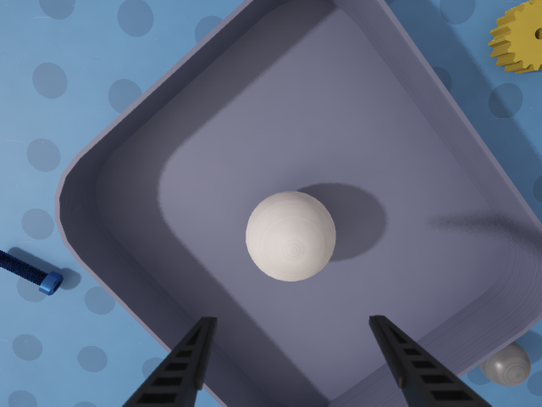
(1) What distance separates the point at <382, 231> from the camera?
(1) 32.1 cm
(2) 50.9 cm
Solution: 1
(2) What distance separates the gear at pixel <519, 38> from the camera?
(1) 14.3 cm
(2) 7.5 cm
(3) 3.9 cm
(4) 27.1 cm
Solution: 4
(3) What distance separates the ball at pixel <290, 236> from the camera?
(1) 37.2 cm
(2) 25.3 cm
Solution: 2
(4) What distance separates the bolt at pixel <31, 273> from the camera?
(1) 31.6 cm
(2) 18.9 cm
Solution: 1
(5) What distance separates the point at <13, 253> from the camera?
(1) 11.8 cm
(2) 32.6 cm
(3) 54.0 cm
(4) 19.6 cm
Solution: 2
(6) What distance separates the point at <211, 99> from the camera?
(1) 29.7 cm
(2) 13.7 cm
Solution: 1
(7) The bin at pixel <334, 143> — depth?
(1) 18.4 cm
(2) 11.2 cm
(3) 30.5 cm
Solution: 3
